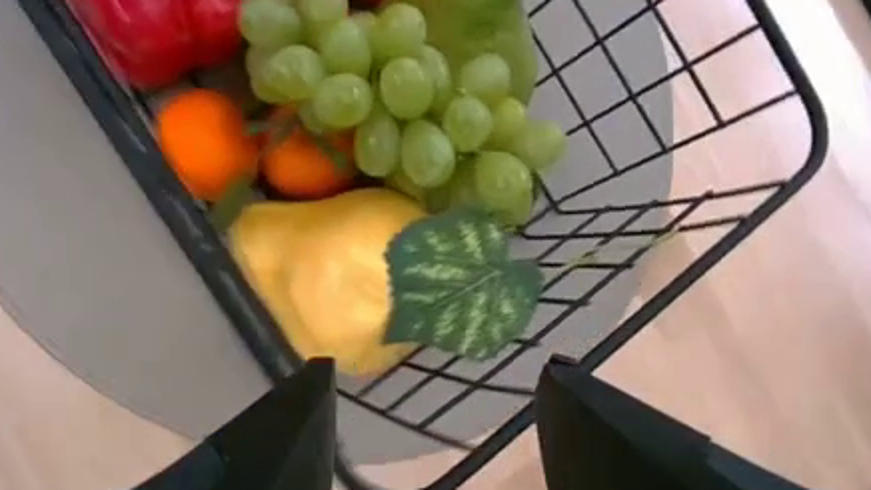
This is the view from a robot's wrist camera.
The axial distance from the jaws to the yellow lemon at x=320, y=273 is 4.4 in.
To be in line with the yellow lemon at x=320, y=273, the fingertips should slide 1.3 in left.
